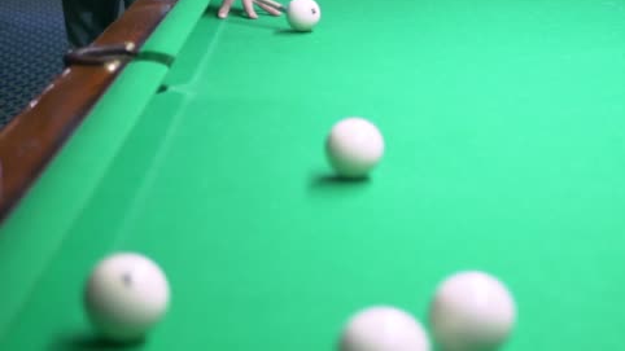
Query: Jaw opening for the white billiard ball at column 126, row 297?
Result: 2.7 inches
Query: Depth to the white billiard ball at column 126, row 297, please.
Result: 36.9 inches
